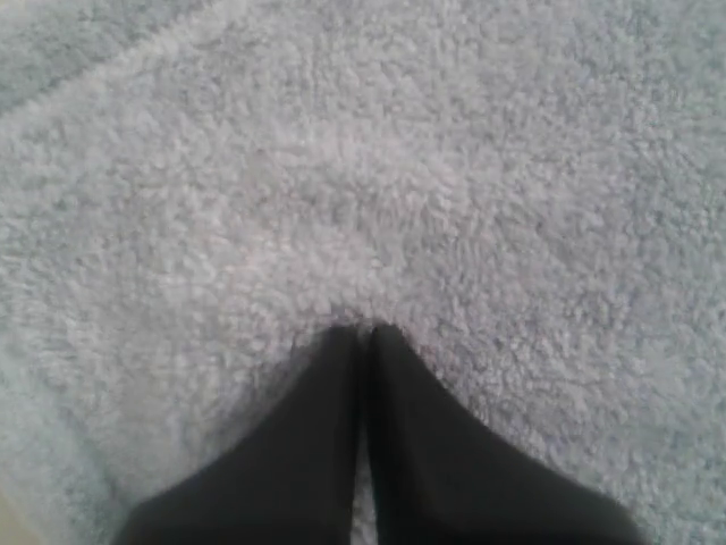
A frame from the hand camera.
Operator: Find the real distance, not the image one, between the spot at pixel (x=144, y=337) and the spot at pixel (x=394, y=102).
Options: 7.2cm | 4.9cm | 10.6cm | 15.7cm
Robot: 7.2cm
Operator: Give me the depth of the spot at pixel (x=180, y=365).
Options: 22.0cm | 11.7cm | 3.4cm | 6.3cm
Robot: 11.7cm
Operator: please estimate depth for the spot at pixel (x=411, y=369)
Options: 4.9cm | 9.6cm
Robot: 9.6cm
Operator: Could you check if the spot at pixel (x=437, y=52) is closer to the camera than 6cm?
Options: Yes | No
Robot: No
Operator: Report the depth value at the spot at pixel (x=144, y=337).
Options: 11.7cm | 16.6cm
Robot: 11.7cm
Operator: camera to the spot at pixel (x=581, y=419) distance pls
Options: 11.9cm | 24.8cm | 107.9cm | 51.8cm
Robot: 11.9cm
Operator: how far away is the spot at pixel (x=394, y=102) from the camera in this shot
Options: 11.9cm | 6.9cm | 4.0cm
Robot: 11.9cm
